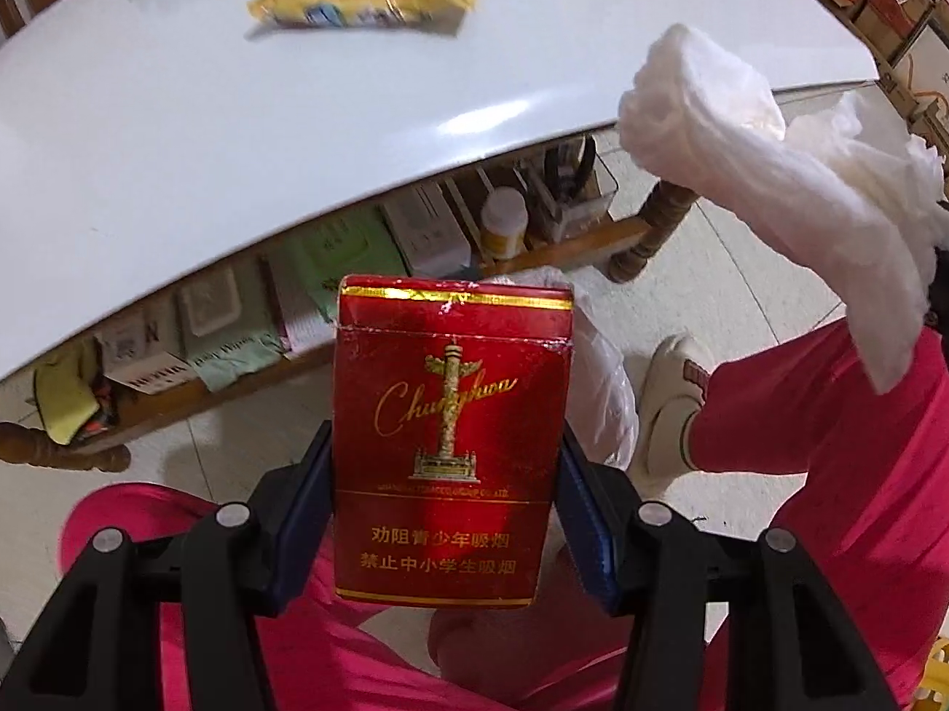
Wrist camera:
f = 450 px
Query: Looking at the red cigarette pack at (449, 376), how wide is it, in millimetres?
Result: I'd put it at 54 millimetres.
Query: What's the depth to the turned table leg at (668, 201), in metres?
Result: 0.481 metres, roughly.
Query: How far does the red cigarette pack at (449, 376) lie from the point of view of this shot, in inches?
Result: That's 4.0 inches.
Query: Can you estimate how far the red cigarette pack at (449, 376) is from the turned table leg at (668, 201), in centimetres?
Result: My estimate is 49.0 centimetres.
